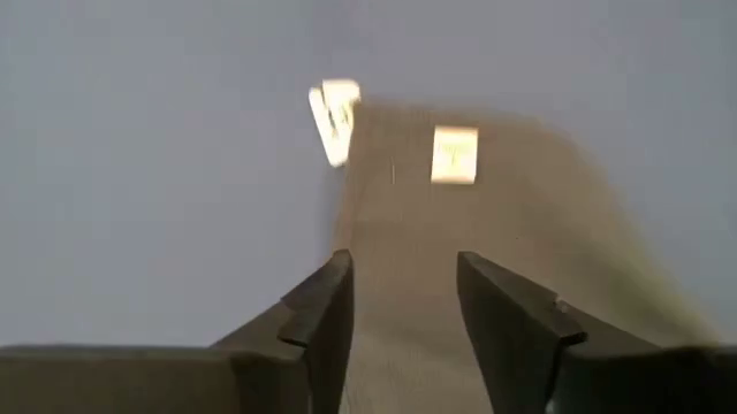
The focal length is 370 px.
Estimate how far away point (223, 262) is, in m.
0.193
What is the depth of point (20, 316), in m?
0.184
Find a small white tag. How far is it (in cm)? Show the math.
Location: (456, 139)
Opposite edges: (433, 154), (476, 156)
Size in the image = sqrt((476 - 433)**2 + (156 - 154)**2) = 43 px
Real size ~ 2.4 cm
Distance from the camera = focal length * real size / size in the image = 370 * 2.4 / 43 = 20.7 cm
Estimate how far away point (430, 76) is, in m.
0.225
